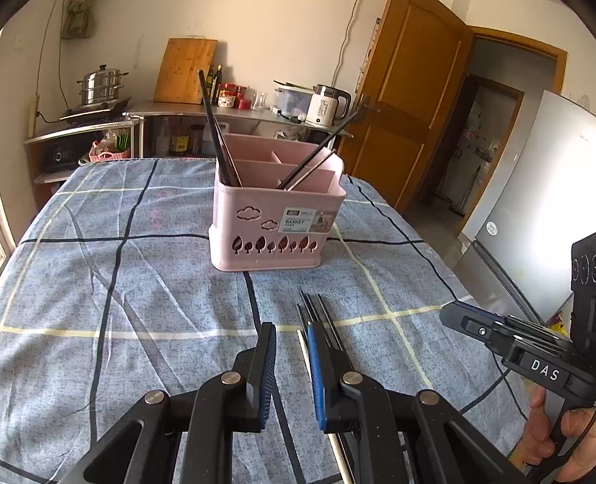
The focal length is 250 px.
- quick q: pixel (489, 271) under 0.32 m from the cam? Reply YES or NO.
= NO
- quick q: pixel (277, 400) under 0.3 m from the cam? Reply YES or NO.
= YES
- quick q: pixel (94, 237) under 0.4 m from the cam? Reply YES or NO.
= YES
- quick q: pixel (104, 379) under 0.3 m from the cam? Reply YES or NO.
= YES
